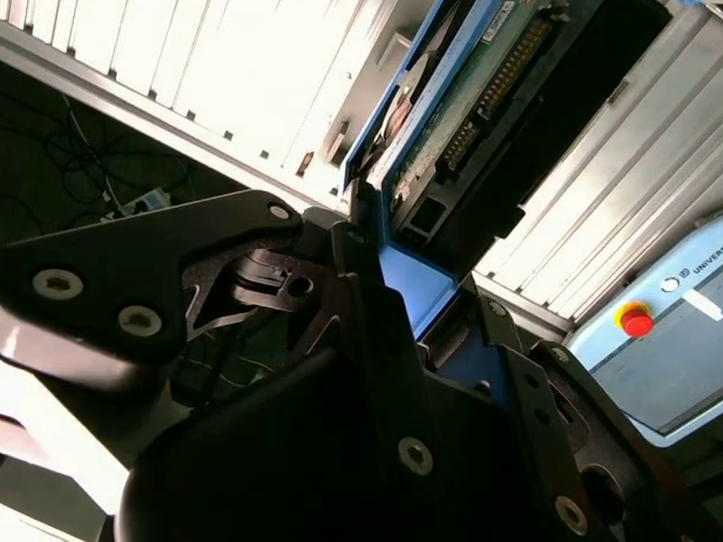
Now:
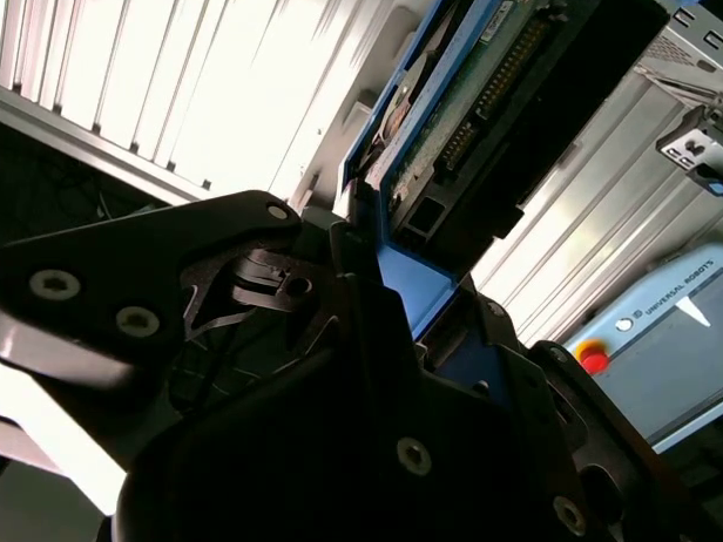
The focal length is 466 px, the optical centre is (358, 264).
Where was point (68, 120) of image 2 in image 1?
[82, 63]
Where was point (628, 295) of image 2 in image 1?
[676, 251]
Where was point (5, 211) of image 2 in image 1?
[10, 196]
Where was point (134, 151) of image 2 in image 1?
[152, 98]
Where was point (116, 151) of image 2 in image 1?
[132, 98]
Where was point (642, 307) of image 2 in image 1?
[689, 266]
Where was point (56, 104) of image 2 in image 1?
[70, 47]
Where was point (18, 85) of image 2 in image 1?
[29, 24]
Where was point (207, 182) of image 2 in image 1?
[228, 133]
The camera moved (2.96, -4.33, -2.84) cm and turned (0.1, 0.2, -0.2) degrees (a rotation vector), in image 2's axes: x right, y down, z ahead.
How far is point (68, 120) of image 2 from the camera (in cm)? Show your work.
Same point in image 1: (82, 63)
Lens distortion: small
Without the rotation = (82, 63) rotated by (-0.1, -0.2, 0.2) degrees = (81, 63)
Parallax in y = 63 - 120 = -57 px
Pixels from centre = 63 - 264 = -201 px
Depth = (focal length * move down - pixels from centre * move ahead) / parallax = (466 * (-4.33) - (-201) * (-2.84)) / (-57) = (-2017.78 - 570.84) / (-57) = -2588.62 / (-57) = 45.4 cm
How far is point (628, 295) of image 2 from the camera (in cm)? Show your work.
Same point in image 1: (676, 251)
Lens distortion: small
Without the rotation = (676, 251) rotated by (-0.1, -0.2, 0.2) degrees = (674, 253)
Parallax in x = 674 - 628 = 46 px
Pixels from centre = 674 - 358 = 316 px
Depth = (focal length * move right - pixels from centre * move ahead) / parallax = (466 * 2.96 - 316 * (-2.84)) / 46 = (1379.36 - (-897.44)) / 46 = 2276.8 / 46 = 49.5 cm
